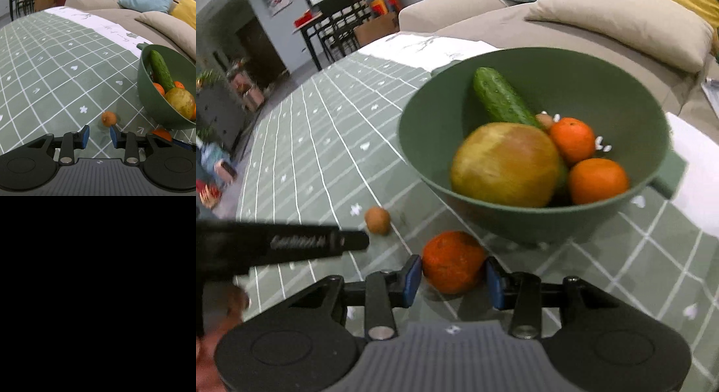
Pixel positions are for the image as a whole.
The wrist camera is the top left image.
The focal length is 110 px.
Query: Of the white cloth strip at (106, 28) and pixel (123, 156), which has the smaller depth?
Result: Pixel (123, 156).
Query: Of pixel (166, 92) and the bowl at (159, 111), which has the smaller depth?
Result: The bowl at (159, 111).
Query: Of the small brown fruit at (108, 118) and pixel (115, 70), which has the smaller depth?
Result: The small brown fruit at (108, 118).
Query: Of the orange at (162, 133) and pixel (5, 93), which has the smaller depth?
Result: The orange at (162, 133).
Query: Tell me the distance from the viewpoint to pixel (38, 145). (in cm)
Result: 7.8 centimetres from the camera.
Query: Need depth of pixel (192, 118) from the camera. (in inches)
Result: Maybe 6.5 inches.
